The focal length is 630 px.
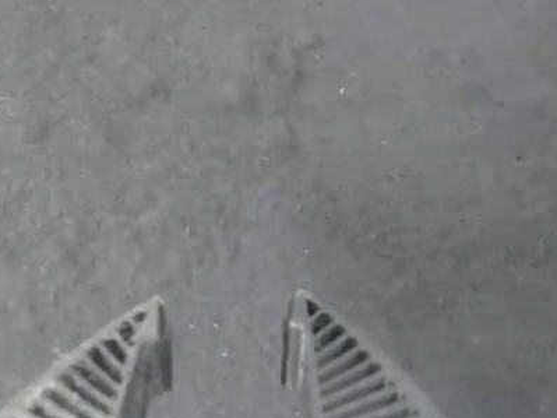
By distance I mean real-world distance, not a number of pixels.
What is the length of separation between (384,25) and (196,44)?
0.190 feet

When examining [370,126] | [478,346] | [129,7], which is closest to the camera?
[478,346]

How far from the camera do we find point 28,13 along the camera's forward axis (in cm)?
21.6

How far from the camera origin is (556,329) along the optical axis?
0.539 feet

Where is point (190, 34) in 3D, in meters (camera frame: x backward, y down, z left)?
(-0.204, -0.056, 0.028)

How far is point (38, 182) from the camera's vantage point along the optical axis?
0.198 meters

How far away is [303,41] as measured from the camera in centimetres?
19.7

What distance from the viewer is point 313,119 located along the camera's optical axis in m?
0.190

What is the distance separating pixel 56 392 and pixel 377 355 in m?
0.054

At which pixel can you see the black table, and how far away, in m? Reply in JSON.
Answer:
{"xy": [348, 78], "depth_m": 0.192}

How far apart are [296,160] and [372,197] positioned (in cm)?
2.5

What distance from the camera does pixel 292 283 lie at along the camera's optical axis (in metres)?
0.178

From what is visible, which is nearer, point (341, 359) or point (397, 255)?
point (341, 359)

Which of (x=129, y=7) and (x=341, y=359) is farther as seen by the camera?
(x=129, y=7)

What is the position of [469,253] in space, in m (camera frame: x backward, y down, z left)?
(-0.173, 0.012, -0.051)

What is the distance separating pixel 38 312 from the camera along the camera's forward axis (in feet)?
0.612

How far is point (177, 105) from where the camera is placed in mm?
198

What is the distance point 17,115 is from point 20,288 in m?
0.058
